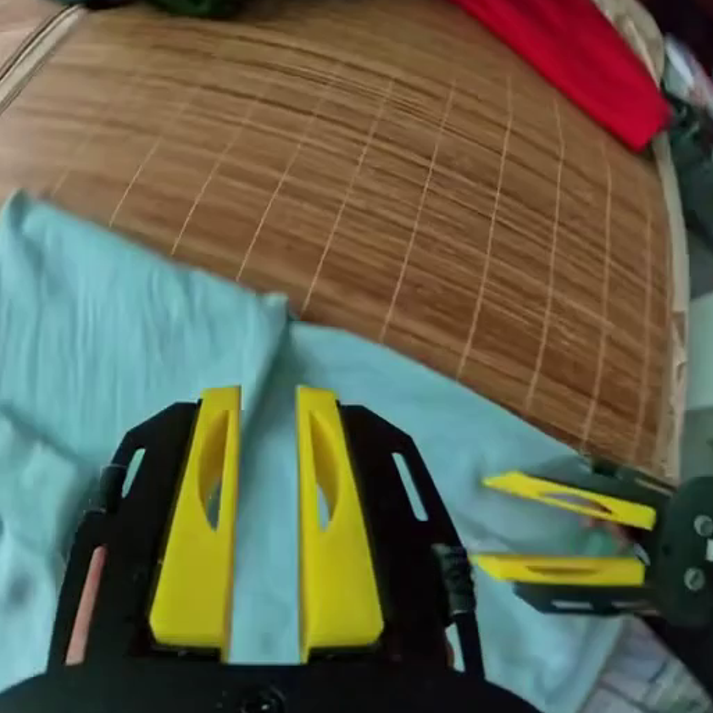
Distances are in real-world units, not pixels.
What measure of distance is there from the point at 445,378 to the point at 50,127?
15.79 inches

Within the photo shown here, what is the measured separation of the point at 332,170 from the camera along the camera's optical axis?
0.307m

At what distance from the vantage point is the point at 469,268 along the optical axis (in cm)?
31.5

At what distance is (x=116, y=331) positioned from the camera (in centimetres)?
21.8

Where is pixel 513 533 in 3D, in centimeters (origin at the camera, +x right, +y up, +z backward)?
(12.0, -12.3, -26.2)

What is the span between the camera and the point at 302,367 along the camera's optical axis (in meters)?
0.252

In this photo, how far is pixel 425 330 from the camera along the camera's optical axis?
296mm

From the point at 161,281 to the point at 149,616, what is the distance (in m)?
0.221

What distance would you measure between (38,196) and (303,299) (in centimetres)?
23.8

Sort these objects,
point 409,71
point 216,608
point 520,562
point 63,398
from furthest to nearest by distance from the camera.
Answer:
point 409,71, point 520,562, point 63,398, point 216,608

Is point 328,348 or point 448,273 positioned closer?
point 328,348

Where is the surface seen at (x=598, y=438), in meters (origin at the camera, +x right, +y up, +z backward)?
(0.219, -0.065, -0.316)

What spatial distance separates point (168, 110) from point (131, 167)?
0.071 m

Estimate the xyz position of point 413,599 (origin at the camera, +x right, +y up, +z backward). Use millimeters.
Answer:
(13, -45, -66)

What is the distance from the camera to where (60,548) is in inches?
7.12

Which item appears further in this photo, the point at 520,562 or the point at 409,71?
the point at 409,71

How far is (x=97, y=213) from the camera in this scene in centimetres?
24.9

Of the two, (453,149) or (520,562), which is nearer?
(520,562)

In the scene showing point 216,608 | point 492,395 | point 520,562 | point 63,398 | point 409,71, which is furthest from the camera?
point 409,71

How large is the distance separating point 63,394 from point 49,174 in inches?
7.74

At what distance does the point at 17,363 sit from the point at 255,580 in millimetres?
219

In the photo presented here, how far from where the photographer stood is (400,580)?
6.9 cm

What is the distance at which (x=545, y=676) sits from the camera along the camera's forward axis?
241 millimetres
